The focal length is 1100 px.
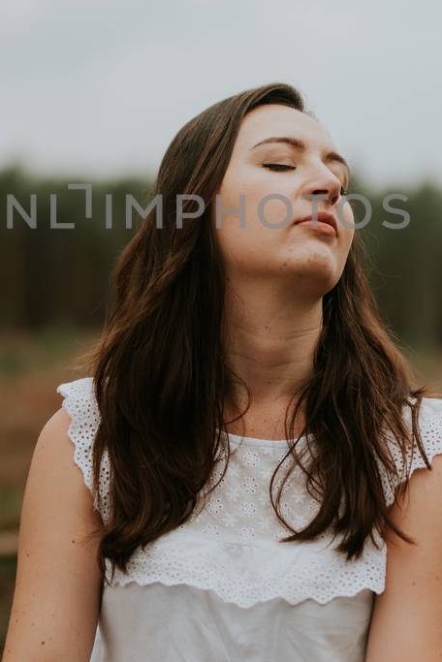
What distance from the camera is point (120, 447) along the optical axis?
2.31 m

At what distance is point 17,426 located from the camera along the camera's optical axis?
1466 centimetres

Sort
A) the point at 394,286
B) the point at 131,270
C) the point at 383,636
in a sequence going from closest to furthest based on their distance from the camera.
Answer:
the point at 383,636 → the point at 131,270 → the point at 394,286

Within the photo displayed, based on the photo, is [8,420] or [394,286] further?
[394,286]

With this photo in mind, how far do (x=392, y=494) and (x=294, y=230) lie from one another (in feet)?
1.84

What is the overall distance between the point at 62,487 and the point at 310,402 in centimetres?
56

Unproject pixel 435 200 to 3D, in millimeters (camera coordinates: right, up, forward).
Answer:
(11022, 6750, 56418)

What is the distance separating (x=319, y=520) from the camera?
7.29 ft

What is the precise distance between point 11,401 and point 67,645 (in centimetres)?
1523

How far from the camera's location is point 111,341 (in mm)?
2459

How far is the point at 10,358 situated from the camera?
2256cm

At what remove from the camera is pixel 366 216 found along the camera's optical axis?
2.93 metres

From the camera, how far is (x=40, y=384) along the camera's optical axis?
65.4ft

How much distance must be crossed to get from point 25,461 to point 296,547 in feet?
34.7

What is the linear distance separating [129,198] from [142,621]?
231 centimetres

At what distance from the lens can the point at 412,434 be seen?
7.55 feet

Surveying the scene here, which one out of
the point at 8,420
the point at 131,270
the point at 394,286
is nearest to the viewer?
the point at 131,270

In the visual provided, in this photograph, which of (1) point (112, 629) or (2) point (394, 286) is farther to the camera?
(2) point (394, 286)

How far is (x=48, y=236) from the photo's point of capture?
149 ft

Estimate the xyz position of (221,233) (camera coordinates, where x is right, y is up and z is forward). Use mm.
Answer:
(1, 214, 2383)

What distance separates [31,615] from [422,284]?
50987 mm

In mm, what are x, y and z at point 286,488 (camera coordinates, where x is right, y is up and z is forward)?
(133, -320, 2313)
